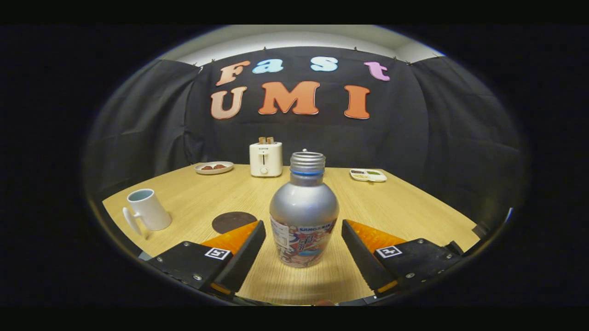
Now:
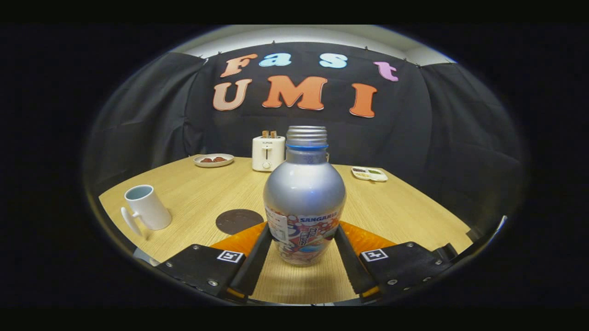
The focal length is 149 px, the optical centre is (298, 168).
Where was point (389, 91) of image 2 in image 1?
[382, 91]
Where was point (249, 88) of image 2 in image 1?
[244, 95]
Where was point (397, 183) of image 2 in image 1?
[396, 183]
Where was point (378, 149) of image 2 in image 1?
[375, 150]
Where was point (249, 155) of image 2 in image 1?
[247, 162]
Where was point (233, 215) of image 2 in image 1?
[228, 217]
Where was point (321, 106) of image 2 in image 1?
[316, 111]
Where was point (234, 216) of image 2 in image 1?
[230, 218]
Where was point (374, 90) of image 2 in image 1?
[367, 91]
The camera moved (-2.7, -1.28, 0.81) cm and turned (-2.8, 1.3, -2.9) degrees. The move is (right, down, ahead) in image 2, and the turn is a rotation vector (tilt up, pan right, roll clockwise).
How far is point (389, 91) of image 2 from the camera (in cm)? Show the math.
In image 1: (382, 91)
Lens distortion: too large to triangulate
Estimated depth ≈ 70.8 cm
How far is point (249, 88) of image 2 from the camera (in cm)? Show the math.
In image 1: (244, 95)
Lens distortion: too large to triangulate
Estimated depth ≈ 79.9 cm
